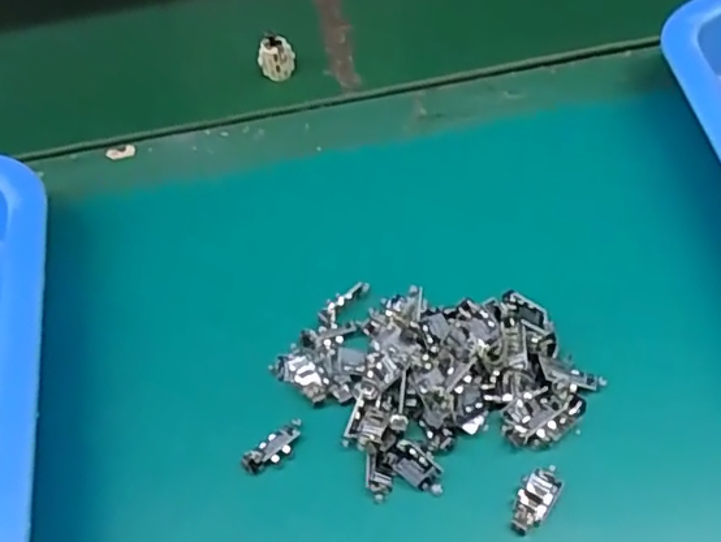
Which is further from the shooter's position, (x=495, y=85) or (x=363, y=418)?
(x=495, y=85)

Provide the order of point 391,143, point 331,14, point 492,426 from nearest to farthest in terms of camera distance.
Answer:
point 492,426 → point 391,143 → point 331,14

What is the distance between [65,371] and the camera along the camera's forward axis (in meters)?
0.333

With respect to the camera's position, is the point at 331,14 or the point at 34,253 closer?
the point at 34,253

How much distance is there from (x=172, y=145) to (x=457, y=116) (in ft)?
0.519

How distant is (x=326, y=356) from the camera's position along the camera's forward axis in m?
0.305

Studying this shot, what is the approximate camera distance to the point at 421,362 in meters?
0.295

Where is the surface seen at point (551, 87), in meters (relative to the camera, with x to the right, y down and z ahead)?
(0.105, -0.101, 0.414)

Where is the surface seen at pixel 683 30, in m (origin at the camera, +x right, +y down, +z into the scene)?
(0.162, -0.120, 0.374)

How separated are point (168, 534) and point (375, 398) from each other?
0.107 meters

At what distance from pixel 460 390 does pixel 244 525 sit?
0.124 m

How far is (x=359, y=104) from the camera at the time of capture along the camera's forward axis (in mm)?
421

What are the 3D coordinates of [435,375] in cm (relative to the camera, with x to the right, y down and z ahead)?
(2.9, 4.0, 28.7)

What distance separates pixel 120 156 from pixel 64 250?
62 mm

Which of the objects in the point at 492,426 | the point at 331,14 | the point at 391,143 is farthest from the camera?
the point at 331,14

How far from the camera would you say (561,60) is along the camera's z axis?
0.436 metres

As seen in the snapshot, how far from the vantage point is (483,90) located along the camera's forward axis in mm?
422

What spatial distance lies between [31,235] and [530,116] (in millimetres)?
256

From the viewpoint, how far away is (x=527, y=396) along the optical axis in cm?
29.0

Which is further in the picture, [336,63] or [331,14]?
[331,14]

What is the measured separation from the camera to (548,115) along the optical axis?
0.402 meters

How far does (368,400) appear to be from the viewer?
0.293 m

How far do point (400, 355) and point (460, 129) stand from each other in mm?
157
